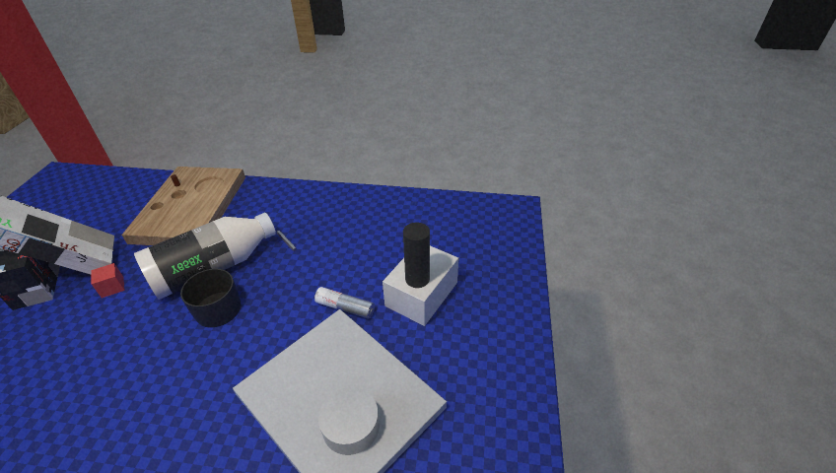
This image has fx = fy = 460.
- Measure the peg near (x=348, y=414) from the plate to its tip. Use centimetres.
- 2.1 centimeters
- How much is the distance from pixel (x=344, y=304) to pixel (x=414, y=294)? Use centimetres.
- 8.1 centimeters
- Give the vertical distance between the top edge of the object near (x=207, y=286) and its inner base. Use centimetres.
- 3.6 centimeters
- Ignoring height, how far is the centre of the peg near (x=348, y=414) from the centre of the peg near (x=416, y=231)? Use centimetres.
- 15.7 centimeters
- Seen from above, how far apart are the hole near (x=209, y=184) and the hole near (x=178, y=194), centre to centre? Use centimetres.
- 4.2 centimeters
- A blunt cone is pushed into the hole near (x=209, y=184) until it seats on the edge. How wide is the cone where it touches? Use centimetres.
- 4.0 centimeters
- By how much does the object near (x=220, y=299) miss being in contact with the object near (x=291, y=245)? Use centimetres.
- 8.7 centimeters
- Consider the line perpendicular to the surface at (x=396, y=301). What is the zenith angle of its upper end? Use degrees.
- 90 deg
